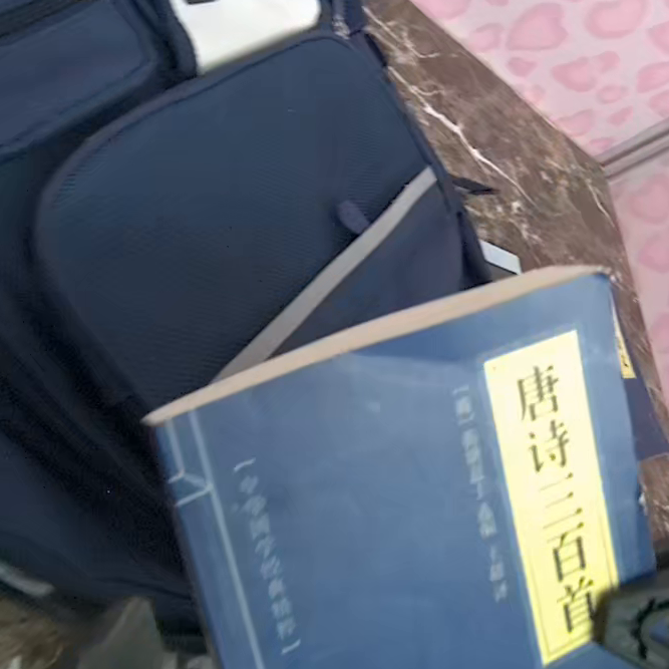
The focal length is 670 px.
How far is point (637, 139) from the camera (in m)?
0.976
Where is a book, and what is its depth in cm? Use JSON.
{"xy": [420, 588], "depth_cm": 18.9}
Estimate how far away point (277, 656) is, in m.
0.179
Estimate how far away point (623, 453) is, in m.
0.206
